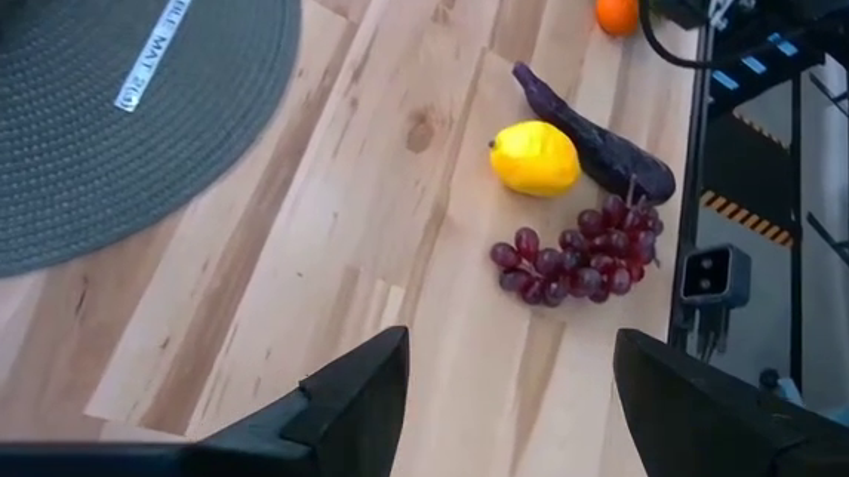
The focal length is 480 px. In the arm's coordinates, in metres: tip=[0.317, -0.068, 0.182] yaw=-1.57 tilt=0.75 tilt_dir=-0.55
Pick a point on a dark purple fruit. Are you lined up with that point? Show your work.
Dark purple fruit: pixel (614, 160)
Spot straight below the gripper: (347, 382)
Offset right in the image ≈ 0.187 m
Offset up in the image ≈ 0.172 m
Image right, in the arm's axes = (cos(yaw), sin(yaw)) = (cos(-1.57), sin(-1.57)) = (0.001, -1.000)
Image up, in the arm's axes = (-sin(yaw), cos(yaw)) = (1.000, 0.001)
Move = offset right · image right + offset up · image up = 0.187 · (0.001, -1.000) + 0.172 · (1.000, 0.001) = (0.172, -0.187) m
Goal = tip + move = (0.317, -0.068) + (0.172, -0.187) = (0.489, -0.255) m
Length of the move = √(0.172² + (-0.187)²) = 0.254 m
Lined up (within 0.02 m)? 0.254 ≥ 0.02, so no
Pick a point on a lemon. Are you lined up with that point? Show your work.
Lemon: pixel (535, 159)
Spot straight below the gripper: (347, 382)
Offset right in the image ≈ 0.107 m
Offset up in the image ≈ 0.148 m
Image right, in the arm's axes = (cos(yaw), sin(yaw)) = (cos(-1.57), sin(-1.57)) = (0.001, -1.000)
Image up, in the arm's axes = (-sin(yaw), cos(yaw)) = (1.000, 0.001)
Move = offset right · image right + offset up · image up = 0.107 · (0.001, -1.000) + 0.148 · (1.000, 0.001) = (0.148, -0.107) m
Goal = tip + move = (0.317, -0.068) + (0.148, -0.107) = (0.465, -0.175) m
Length of the move = √(0.148² + (-0.107)²) = 0.183 m
Lined up (within 0.02 m)? 0.183 ≥ 0.02, so no
